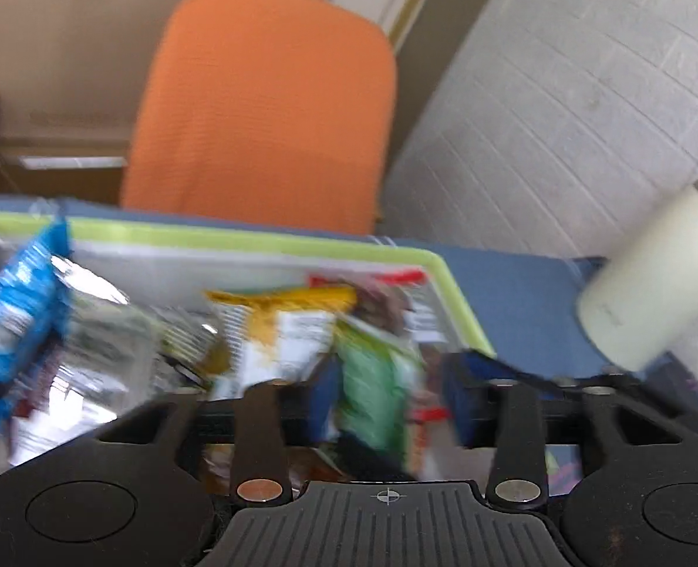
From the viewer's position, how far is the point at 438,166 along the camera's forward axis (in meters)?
0.963

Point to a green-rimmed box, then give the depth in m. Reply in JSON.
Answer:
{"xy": [446, 279], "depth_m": 0.278}

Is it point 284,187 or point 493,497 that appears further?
point 284,187

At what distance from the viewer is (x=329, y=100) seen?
1.886 ft

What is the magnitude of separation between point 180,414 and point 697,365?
0.608 meters

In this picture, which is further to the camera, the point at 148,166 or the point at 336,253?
the point at 148,166

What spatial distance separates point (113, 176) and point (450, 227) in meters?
0.672

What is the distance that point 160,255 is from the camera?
8.67 inches

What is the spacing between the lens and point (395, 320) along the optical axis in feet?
0.795

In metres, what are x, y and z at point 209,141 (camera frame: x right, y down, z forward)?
(-0.186, -0.183, 0.538)

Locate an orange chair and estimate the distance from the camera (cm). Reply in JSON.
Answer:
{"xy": [266, 98], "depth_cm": 54.0}

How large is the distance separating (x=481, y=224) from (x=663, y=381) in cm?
49.0

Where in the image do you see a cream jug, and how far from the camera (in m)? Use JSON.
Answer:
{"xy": [684, 274], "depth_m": 0.362}

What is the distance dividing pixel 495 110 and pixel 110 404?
0.854 m

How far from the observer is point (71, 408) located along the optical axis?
5.58 inches

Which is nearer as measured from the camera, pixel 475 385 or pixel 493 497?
pixel 493 497

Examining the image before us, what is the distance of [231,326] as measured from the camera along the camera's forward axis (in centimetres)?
18.6

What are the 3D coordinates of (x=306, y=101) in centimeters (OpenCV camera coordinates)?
(-6.2, -24.7, 56.3)

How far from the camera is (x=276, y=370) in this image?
18.1 centimetres

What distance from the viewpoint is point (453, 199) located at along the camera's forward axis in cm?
91.2
